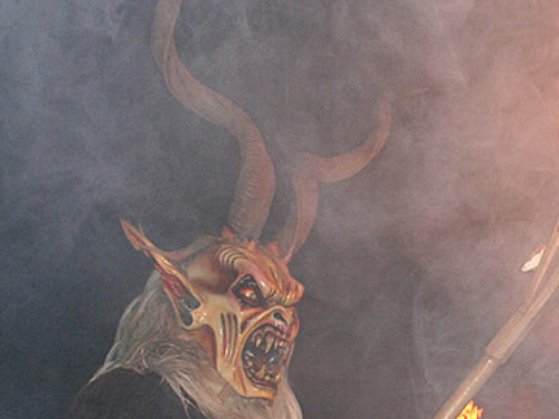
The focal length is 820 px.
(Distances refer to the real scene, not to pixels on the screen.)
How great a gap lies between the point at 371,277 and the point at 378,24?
0.87 m

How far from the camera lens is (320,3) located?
2.82 meters

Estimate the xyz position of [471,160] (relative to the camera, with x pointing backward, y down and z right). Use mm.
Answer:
(-3026, -188, 715)

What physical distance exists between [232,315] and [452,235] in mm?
988

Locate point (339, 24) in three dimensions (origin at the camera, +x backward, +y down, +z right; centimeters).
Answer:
(-283, -62, 21)

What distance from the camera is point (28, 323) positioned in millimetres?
2238

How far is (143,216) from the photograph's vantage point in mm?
2440

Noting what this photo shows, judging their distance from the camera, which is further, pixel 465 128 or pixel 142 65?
pixel 465 128

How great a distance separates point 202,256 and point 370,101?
2.68ft

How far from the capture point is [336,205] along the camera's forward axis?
2693 millimetres

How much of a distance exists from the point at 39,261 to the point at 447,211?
1.40 meters

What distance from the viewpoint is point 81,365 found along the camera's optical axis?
7.39 feet

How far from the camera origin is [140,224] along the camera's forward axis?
2.43 metres

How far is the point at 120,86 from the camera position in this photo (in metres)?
2.50

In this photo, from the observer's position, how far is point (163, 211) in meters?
2.45

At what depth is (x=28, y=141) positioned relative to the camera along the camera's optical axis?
2.37 meters

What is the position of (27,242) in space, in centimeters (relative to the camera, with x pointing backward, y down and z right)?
(-230, 9, -62)

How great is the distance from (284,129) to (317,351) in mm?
700

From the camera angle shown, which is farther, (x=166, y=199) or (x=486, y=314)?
(x=486, y=314)

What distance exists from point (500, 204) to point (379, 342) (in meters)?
0.79
